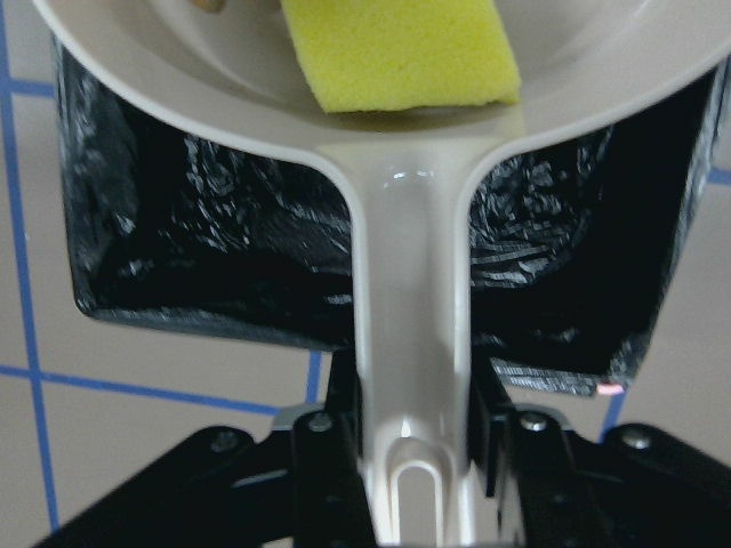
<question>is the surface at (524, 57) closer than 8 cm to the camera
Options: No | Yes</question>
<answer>No</answer>
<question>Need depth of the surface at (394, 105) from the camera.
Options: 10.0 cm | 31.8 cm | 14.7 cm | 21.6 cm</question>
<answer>14.7 cm</answer>
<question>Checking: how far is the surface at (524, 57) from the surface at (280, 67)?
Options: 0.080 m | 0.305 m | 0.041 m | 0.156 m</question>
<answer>0.080 m</answer>
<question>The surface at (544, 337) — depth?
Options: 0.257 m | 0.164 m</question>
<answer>0.257 m</answer>
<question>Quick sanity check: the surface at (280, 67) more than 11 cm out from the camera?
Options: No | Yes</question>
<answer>Yes</answer>
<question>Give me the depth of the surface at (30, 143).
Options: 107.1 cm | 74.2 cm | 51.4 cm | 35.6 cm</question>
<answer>35.6 cm</answer>
